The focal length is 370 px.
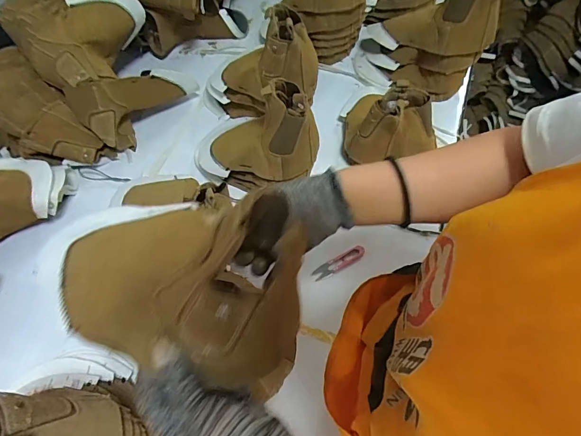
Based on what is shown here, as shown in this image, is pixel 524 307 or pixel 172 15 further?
pixel 172 15

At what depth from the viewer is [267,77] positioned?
713mm

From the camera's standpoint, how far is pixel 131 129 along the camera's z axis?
2.750 feet

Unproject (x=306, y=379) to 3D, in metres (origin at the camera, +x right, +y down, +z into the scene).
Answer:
(0.026, 0.267, 0.618)

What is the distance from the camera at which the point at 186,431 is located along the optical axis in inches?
9.64

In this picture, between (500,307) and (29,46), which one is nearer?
(500,307)

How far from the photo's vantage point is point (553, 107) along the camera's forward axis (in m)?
0.306

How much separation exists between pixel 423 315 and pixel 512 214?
0.337 ft

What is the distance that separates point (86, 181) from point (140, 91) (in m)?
0.223

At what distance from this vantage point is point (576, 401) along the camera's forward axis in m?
0.160

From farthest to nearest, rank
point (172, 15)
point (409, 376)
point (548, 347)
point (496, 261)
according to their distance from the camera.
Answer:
point (172, 15) → point (409, 376) → point (496, 261) → point (548, 347)

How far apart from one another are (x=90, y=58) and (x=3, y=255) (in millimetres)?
435

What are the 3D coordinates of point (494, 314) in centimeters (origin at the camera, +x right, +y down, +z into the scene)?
(12.1, 5.7, 22.1)

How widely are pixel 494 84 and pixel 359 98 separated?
1.310m

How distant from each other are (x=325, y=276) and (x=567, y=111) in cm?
43.7

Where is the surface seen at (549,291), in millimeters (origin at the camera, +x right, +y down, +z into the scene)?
(133, 38, 193)

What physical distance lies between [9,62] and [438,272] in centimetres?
98.5

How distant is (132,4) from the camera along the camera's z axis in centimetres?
83.2

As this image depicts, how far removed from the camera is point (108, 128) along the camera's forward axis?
771 mm

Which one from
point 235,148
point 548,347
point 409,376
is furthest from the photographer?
point 235,148

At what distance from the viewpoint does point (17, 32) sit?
77.0cm

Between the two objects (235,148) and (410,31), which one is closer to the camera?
(235,148)

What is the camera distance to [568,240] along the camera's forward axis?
0.643 feet
